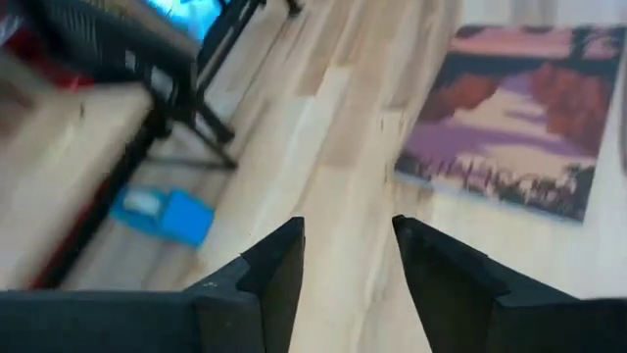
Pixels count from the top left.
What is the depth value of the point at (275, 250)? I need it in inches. I'd say 3.1 in.
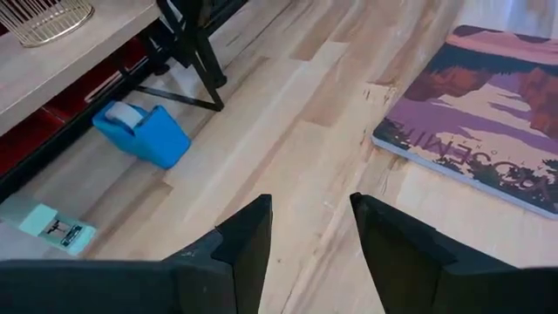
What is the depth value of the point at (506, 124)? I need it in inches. I'd say 10.5 in.
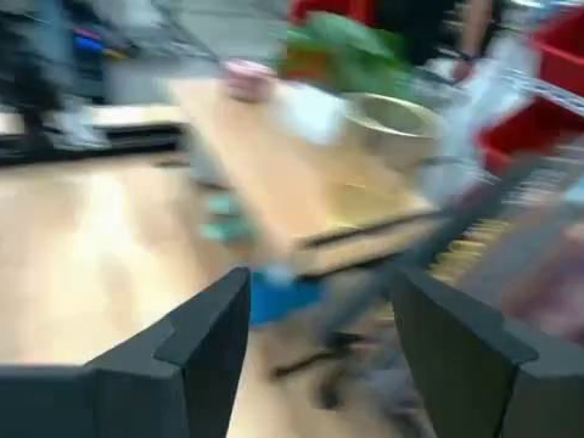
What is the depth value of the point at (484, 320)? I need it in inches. I'd say 3.0 in.
